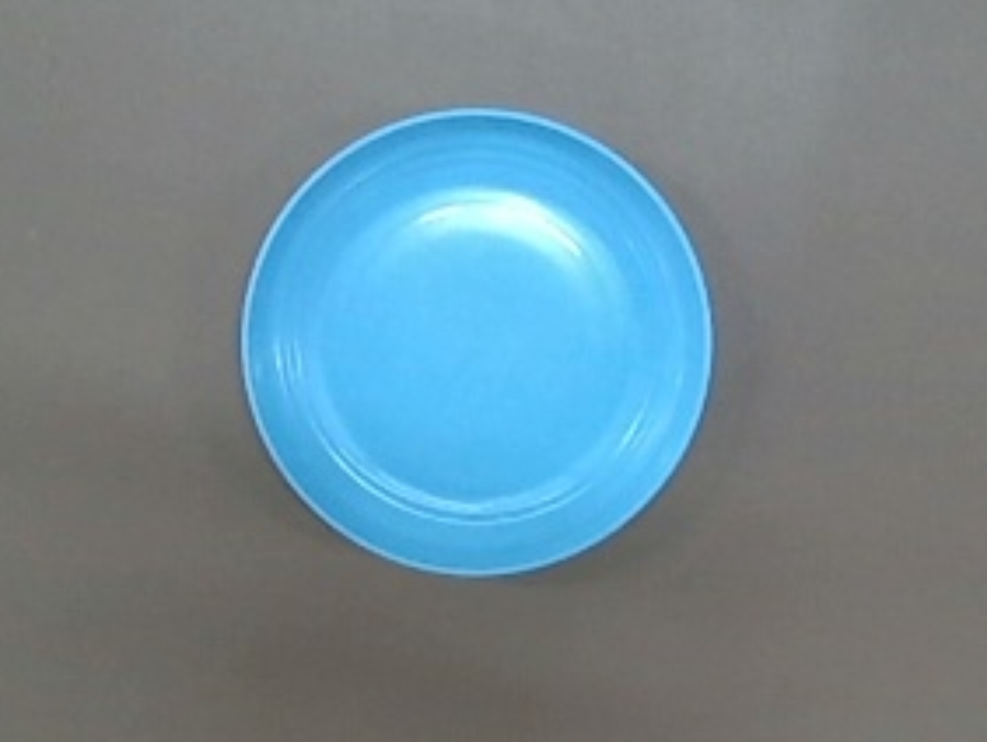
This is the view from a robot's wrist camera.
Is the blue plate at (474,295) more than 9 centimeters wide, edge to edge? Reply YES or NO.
YES.

